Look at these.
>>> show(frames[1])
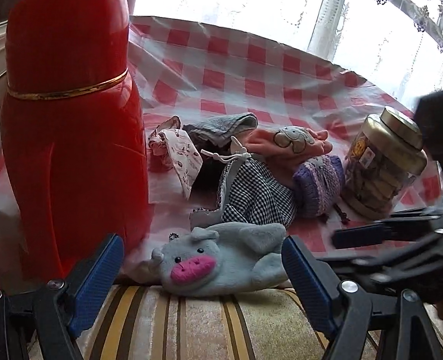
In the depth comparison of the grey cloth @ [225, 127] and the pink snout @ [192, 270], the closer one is the pink snout.
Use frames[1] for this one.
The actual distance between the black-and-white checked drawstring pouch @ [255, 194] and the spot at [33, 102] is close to 22.9 cm.
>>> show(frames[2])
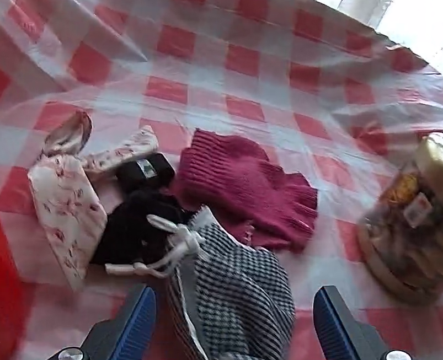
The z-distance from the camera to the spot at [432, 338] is 27.9 cm.
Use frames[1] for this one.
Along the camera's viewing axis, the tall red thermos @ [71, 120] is 11.6 cm out.
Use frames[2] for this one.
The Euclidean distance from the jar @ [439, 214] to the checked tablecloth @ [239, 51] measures 40.6 cm.
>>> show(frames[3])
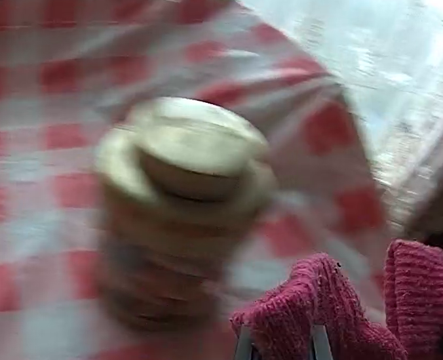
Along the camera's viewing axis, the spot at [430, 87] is 117.3 cm out.
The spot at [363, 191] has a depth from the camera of 48.5 cm.
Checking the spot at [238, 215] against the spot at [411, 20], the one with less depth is the spot at [238, 215].
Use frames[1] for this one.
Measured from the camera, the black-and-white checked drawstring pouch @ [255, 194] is 26.5 cm away.
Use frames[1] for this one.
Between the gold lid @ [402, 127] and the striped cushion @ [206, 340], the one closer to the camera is the striped cushion.
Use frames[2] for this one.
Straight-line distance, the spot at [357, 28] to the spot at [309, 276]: 52.9 cm.
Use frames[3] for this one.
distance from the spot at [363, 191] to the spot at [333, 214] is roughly 4.8 cm
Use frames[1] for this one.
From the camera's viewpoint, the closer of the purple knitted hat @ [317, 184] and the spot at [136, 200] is the spot at [136, 200].
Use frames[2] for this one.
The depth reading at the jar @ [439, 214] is 25.9 cm.
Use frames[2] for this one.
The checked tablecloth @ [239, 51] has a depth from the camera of 53.8 cm.
